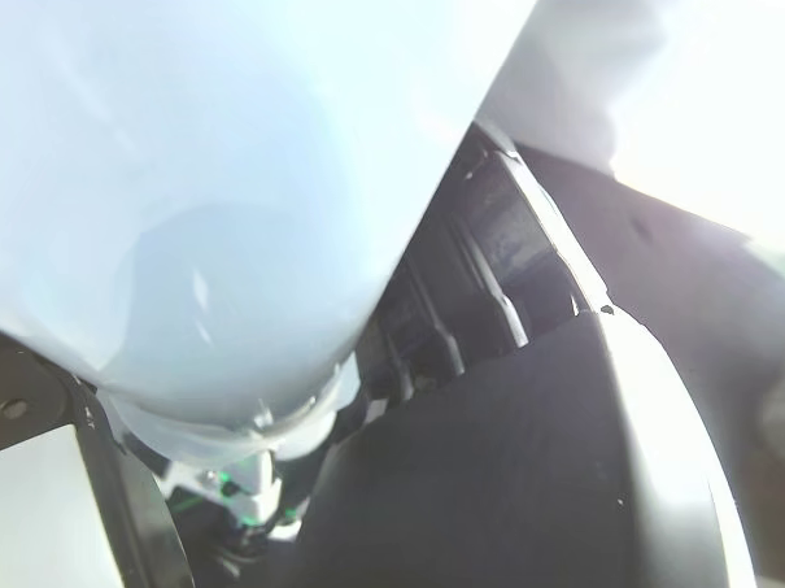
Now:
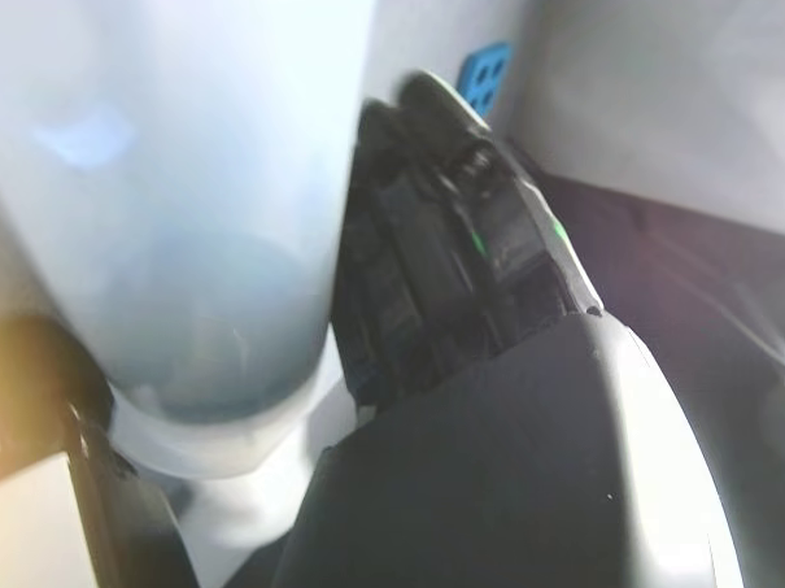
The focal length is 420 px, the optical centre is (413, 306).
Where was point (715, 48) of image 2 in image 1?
out of view
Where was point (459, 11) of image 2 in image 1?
out of view
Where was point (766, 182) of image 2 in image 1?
[563, 107]
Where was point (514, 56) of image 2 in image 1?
out of view
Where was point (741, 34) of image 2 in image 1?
out of view
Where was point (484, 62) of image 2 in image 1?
out of view
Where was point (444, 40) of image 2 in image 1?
out of view
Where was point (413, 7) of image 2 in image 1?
out of view
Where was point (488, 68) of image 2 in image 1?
out of view
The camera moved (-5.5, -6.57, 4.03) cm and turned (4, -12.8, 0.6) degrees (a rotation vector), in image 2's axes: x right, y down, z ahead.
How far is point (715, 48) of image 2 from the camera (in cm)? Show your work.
In image 1: out of view, so can't triangulate
Estimated depth ≈ 29.5 cm
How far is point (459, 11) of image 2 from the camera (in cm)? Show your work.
In image 1: out of view, so can't triangulate
Estimated depth ≈ 20.8 cm
